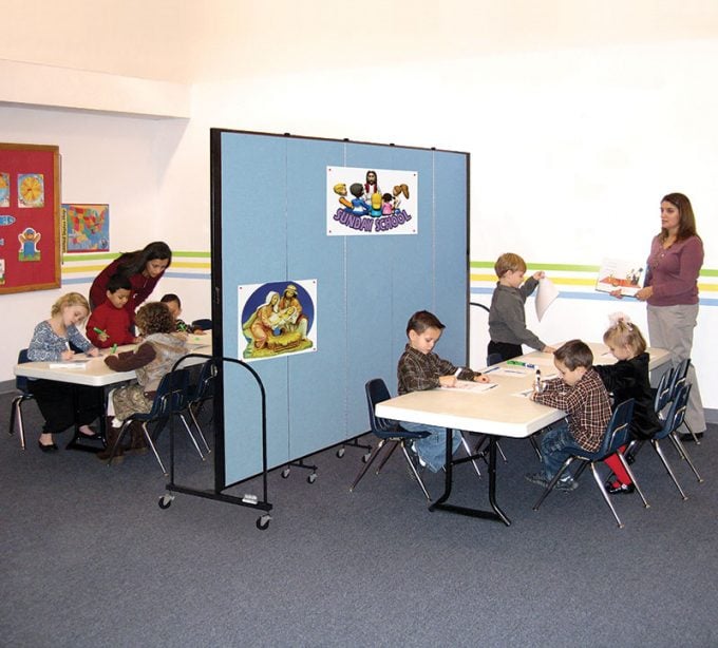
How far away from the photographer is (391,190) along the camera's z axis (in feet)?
22.1

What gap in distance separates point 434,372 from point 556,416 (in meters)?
0.92

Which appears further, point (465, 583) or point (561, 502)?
point (561, 502)

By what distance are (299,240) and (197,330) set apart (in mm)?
2401

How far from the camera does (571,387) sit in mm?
5430

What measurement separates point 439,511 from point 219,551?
1.37 m

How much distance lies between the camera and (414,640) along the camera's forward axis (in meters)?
4.08

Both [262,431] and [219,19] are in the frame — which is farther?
[219,19]

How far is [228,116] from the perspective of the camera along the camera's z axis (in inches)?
394

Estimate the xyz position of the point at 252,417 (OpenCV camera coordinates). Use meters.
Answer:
(-0.63, 0.55, 5.62)

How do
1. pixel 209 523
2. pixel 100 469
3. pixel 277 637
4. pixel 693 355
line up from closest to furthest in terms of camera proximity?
pixel 277 637 → pixel 209 523 → pixel 100 469 → pixel 693 355

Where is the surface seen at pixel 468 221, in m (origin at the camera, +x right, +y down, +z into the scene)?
(0.89, -0.84, 7.76)

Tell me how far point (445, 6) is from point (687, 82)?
2.25 m

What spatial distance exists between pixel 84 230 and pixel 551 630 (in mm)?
6928

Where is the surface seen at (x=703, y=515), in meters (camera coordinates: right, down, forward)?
(2.02, 1.12, 5.59)

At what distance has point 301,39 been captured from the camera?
943 cm

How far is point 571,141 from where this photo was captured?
320 inches

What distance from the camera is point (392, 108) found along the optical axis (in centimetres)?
895

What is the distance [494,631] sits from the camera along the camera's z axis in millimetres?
4152

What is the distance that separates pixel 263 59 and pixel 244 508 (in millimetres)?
5598

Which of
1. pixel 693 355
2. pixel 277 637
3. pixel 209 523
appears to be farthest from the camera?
pixel 693 355

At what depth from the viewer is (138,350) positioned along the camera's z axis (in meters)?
6.36
